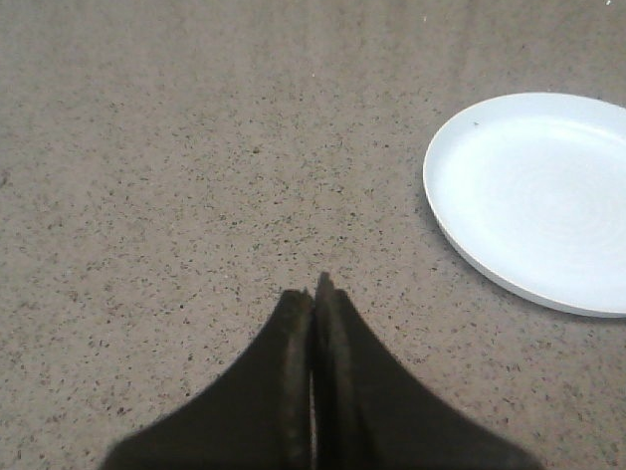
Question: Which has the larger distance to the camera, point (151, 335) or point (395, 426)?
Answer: point (151, 335)

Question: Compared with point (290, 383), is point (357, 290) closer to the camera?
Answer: Nope

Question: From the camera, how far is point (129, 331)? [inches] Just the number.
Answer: 11

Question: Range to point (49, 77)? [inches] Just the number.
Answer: 17

